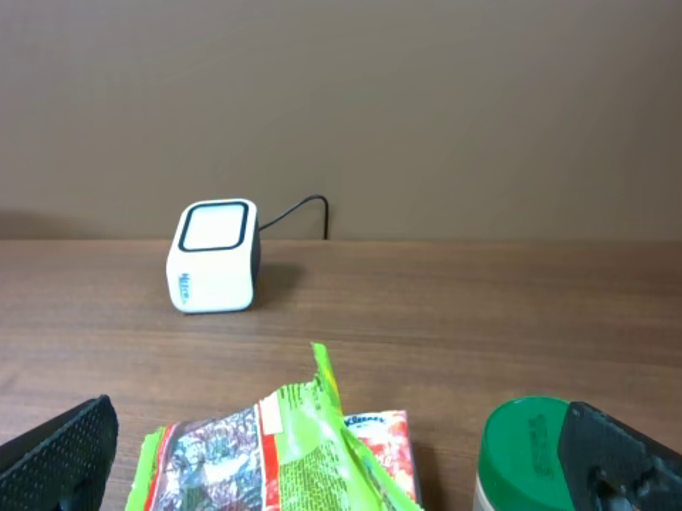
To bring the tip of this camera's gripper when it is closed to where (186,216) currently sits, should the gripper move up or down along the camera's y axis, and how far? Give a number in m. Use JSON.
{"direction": "up", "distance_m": 0.079}

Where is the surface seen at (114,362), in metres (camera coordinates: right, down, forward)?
(-0.210, 0.099, 0.423)

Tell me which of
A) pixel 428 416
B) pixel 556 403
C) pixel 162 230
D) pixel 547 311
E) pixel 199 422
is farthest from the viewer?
pixel 162 230

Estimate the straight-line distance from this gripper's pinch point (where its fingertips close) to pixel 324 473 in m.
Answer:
0.180

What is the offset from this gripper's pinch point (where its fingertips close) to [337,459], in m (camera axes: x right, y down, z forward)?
(-0.001, 0.079, 0.161)

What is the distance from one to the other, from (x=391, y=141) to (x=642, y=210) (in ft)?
1.058

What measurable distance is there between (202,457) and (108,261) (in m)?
0.437

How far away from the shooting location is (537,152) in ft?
1.817

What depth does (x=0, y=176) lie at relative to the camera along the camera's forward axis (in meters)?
0.685

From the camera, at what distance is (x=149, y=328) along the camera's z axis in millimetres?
471

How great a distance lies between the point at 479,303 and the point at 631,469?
417 millimetres

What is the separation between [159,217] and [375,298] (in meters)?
0.367

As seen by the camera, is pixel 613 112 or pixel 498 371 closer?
pixel 498 371

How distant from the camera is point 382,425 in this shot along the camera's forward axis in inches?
11.70

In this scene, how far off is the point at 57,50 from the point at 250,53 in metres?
0.258

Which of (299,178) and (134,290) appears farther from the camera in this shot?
(299,178)

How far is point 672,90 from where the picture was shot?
0.501 m

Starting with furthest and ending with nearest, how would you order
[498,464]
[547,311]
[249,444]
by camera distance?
[547,311], [249,444], [498,464]

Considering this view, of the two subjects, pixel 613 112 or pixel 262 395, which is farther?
pixel 613 112

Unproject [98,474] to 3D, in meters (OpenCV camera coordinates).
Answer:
(-0.047, 0.042, 0.088)

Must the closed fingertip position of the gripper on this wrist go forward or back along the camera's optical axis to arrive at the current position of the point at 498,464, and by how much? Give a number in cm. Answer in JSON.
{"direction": "forward", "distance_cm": 11.0}

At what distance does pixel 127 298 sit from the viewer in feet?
1.741

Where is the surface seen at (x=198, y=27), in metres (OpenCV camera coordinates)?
(-0.170, -0.271, 0.543)

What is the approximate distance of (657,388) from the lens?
35.3 centimetres

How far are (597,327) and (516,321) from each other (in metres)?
0.071

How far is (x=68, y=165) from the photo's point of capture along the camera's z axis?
0.658 metres

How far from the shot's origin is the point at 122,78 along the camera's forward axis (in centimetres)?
58.6
